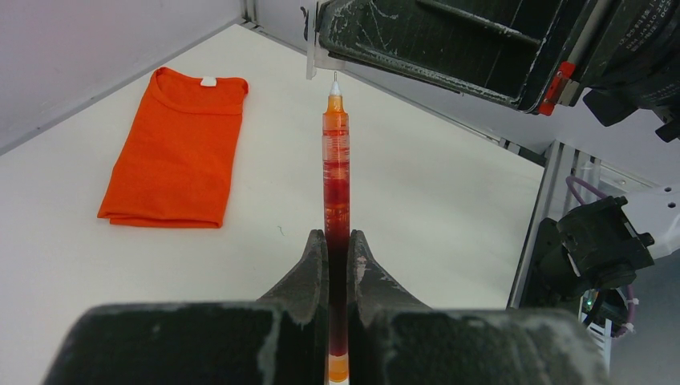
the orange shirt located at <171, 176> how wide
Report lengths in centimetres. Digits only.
15.3
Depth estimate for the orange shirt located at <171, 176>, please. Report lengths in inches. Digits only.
18.9
